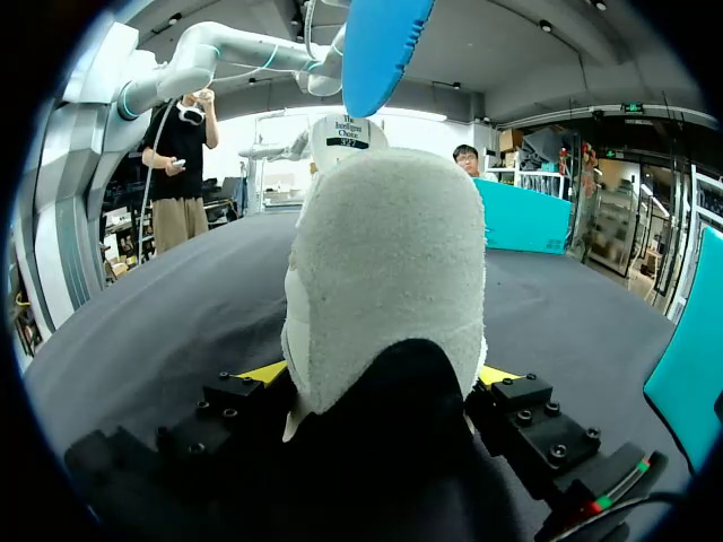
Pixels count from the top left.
Q1. From this vantage point, how far off is the surface at column 211, row 315 (cm)? Roughly is fine. Digits only.
A1. 18

Q2. Need the farther of the surface at column 537, row 274 and the surface at column 234, row 206 from the camera.
A2. surface at column 234, row 206

Q3. does the surface at column 404, row 219 exceed 4 cm in distance from the camera
Answer yes or no.
A3. yes

Q4. Is distance camera to the surface at column 455, row 88 smaller than 700 cm? Answer yes or no.
A4. yes

Q5. How far do you reckon the surface at column 211, row 315 is from the surface at column 177, row 330 (cm)? Roughly is fine. Digits only.
A5. 4

Q6. what is distance of the surface at column 524, row 368 to the camera
(Unit: cm) Roughly is fine. Digits only.
A6. 14

